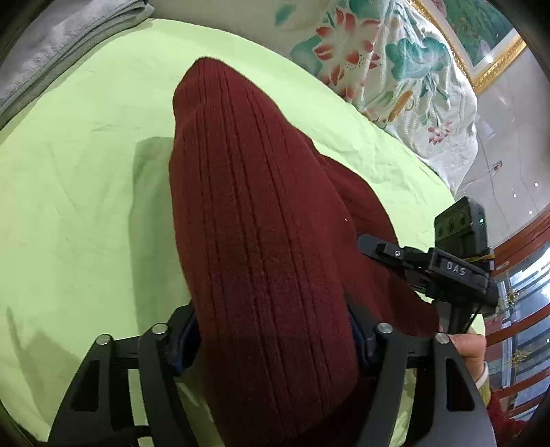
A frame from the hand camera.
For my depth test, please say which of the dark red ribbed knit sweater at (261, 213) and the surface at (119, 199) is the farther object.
The surface at (119, 199)
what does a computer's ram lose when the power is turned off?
the data stored in it
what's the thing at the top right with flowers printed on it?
it's a white piece of fabric, like a pillow, with a floral pattern.
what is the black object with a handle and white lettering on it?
a power tool or similar handheld device
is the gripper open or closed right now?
closed around some fabric
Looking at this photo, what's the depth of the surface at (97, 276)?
0.094 m
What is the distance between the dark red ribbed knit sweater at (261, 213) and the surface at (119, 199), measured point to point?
0.111 m
